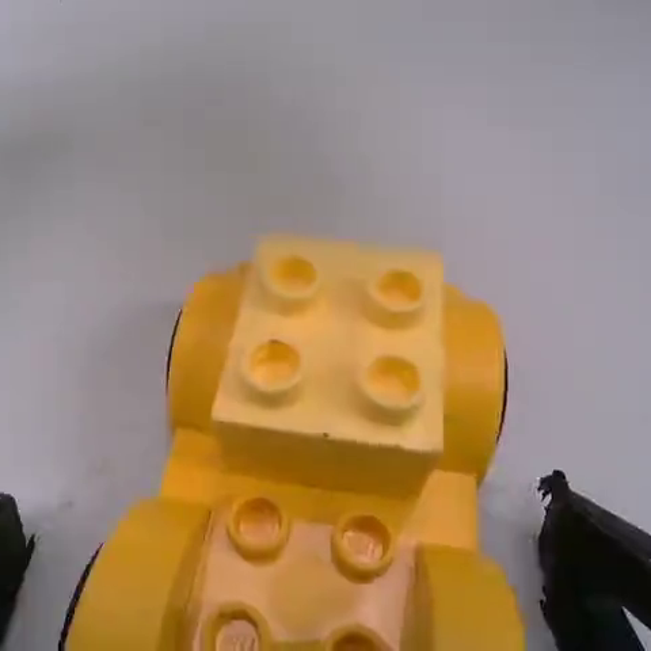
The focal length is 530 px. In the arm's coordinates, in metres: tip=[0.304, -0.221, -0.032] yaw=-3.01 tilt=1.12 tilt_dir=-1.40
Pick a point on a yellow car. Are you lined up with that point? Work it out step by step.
Yellow car: pixel (141, 575)
Going straight down, the gripper lands at: (284, 522)
Offset right in the image ≈ -0.017 m
Offset up in the image ≈ -0.014 m
Image right, in the arm's axes = (cos(yaw), sin(yaw)) = (cos(-3.01), sin(-3.01)) = (-0.991, -0.131)
Image up, in the arm's axes = (-sin(yaw), cos(yaw)) = (0.131, -0.991)
Move = offset right × image right + offset up × image up = -0.017 × (-0.991, -0.131) + (-0.014) × (0.131, -0.991) = (0.015, 0.016) m
Goal = tip + move = (0.304, -0.221) + (0.015, 0.016) = (0.319, -0.205) m
Length of the move = √(0.015² + 0.016²) = 0.022 m
Lined up (within 0.02 m)? 0.022 ≥ 0.02, so no
